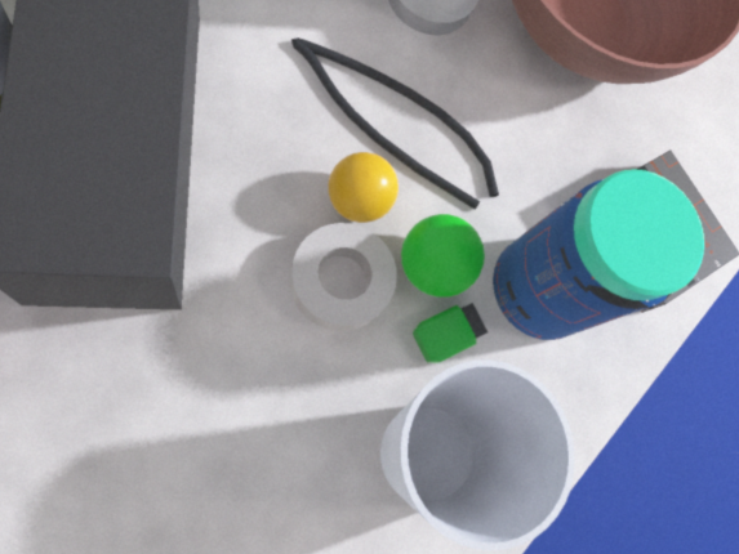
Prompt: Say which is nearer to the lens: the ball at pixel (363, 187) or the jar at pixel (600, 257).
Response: jar

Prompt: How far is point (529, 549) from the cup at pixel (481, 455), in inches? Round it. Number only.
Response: 36

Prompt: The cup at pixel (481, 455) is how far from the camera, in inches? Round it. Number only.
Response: 16

